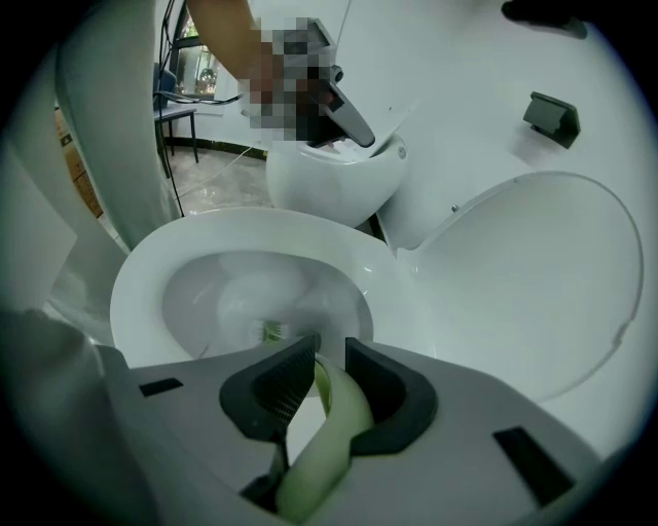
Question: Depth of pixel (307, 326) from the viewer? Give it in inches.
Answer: 15.5 in.

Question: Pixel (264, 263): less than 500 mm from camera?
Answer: Yes.

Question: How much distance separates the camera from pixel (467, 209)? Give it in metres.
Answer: 0.244 m.

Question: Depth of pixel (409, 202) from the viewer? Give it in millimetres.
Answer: 819 mm.

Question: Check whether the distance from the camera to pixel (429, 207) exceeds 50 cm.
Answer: Yes.

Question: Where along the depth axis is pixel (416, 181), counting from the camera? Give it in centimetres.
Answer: 78.0 cm.

